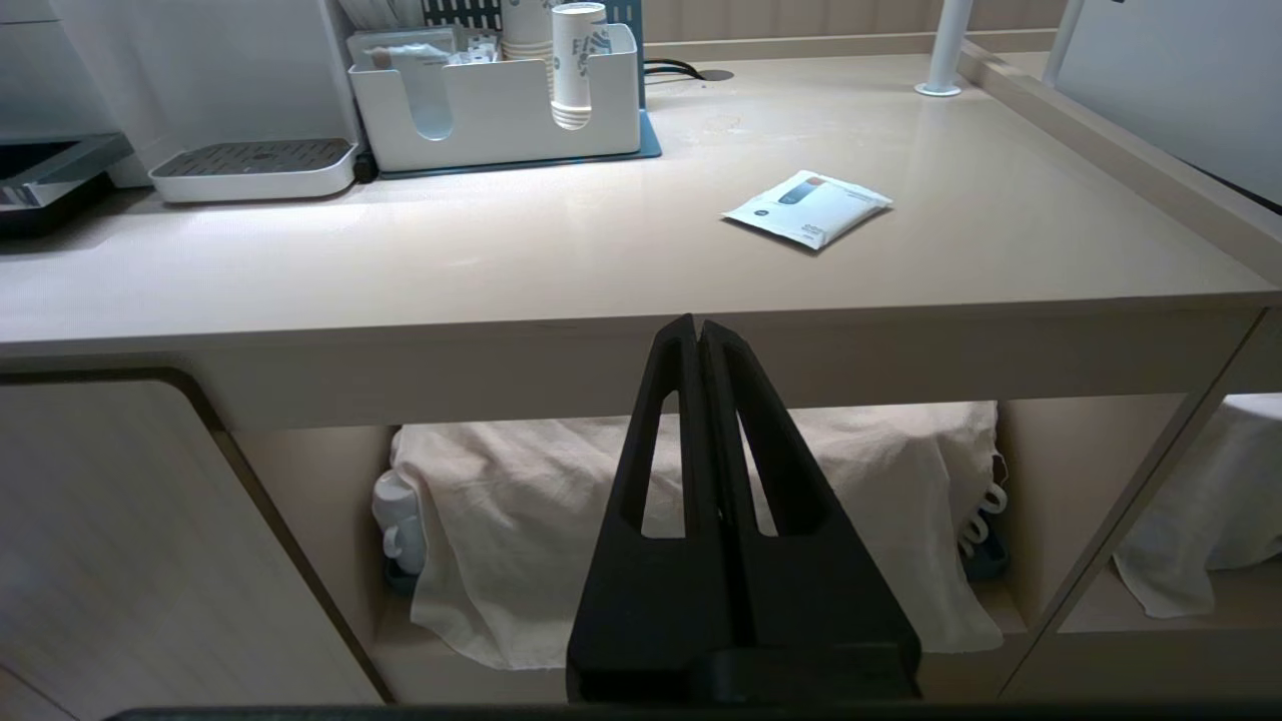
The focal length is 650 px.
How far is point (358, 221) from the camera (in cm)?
59.9
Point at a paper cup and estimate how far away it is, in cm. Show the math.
Pixel: (581, 33)
Endpoints: (552, 55), (609, 53)
Size in pixels = √((609 - 552)² + (55 - 53)²) = 57 px
Actual size ≈ 5.5 cm
Distance = focal length × actual size / size in pixels = 650 × 5.5 / 57 = 62.7 cm
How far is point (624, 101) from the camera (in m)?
0.660
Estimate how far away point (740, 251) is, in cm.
52.9
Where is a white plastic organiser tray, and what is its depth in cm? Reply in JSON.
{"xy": [505, 131], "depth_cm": 66.4}
